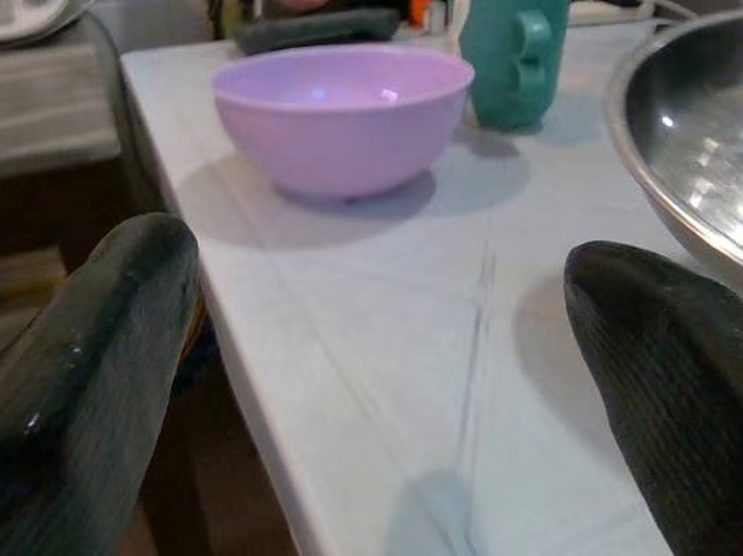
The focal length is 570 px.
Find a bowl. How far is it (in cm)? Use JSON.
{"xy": [340, 118], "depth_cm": 24.7}
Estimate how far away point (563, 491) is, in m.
0.155
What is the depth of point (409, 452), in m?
0.168
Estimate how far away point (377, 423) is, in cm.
17.7
